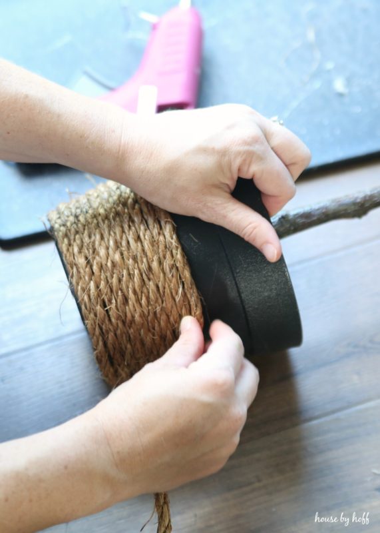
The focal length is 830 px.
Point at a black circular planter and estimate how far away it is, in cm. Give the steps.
Location: (241, 281)
Edges: (193, 217), (281, 349)
Size in the image = sqrt((281 - 193)^2 + (349 - 217)^2) = 159 px
Physical size: about 11.5 cm
Distance from the camera = focal length * physical size / size in the image = 830 * 11.5 / 159 = 60.0 cm
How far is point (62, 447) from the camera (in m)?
0.552
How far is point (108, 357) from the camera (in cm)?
62.3
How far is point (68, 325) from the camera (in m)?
0.743
